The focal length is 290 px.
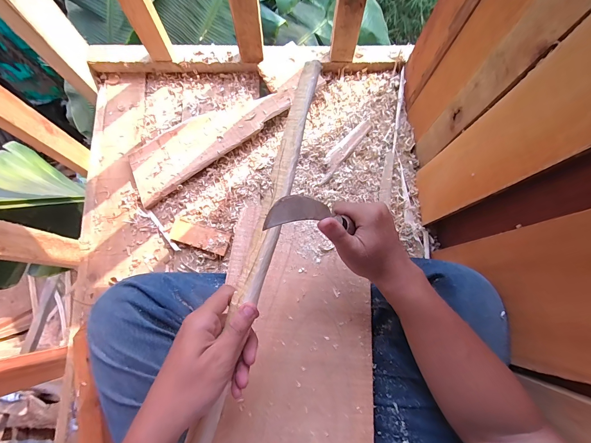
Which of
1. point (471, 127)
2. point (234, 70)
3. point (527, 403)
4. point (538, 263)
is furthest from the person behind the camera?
point (234, 70)

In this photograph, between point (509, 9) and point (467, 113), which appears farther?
point (467, 113)

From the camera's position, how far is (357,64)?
2.156ft

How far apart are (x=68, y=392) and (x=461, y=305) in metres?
0.665

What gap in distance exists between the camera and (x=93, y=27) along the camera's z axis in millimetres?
1285

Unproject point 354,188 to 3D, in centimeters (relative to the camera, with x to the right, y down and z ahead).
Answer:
(12.4, -7.0, 60.4)

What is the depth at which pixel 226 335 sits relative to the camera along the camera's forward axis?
0.816 ft

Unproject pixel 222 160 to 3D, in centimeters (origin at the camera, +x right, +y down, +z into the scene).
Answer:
(-15.9, -13.3, 63.0)

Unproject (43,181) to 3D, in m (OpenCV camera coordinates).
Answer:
(-0.876, -0.139, 0.998)

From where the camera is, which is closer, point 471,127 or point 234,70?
point 471,127

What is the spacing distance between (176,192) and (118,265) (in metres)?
0.184

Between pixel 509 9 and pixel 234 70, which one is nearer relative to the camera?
pixel 509 9

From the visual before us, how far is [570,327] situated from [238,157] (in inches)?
23.05

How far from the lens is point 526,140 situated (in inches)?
12.84

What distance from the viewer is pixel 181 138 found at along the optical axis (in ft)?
2.015

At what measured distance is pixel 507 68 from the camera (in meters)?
0.355

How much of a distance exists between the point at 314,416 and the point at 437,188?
41.2cm

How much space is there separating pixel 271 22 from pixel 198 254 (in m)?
1.014

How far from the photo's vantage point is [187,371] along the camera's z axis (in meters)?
0.232

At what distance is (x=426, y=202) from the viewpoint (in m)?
0.559

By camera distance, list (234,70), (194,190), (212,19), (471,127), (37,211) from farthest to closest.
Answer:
(212,19), (37,211), (234,70), (194,190), (471,127)

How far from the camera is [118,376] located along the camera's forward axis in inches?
12.86

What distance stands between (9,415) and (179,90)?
1795 mm
